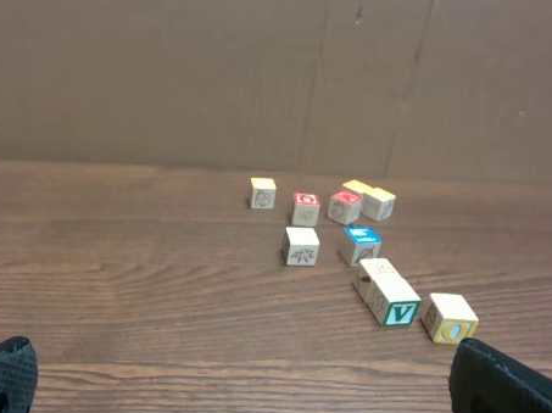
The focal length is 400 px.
Ignoring sideways offset, the blue-faced cube near (360, 241) is ahead of the fingertips along the gripper's axis by 28.5 centimeters.
The straight-line distance between the gripper tips and the pale block near (449, 317) is 28.6 centimeters.
Relative to my fingers, the blue-faced cube near (360, 241) is on my right.
